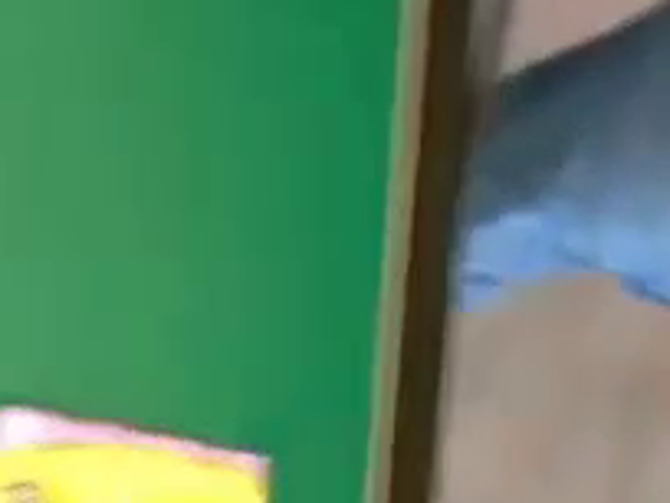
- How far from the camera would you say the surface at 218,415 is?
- About 0.288 m
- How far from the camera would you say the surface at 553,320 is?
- About 1.425 m
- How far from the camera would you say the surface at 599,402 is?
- About 1.493 m
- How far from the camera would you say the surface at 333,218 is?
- About 0.309 m
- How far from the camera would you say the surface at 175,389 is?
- About 0.280 m
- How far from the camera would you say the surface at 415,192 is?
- About 0.326 m
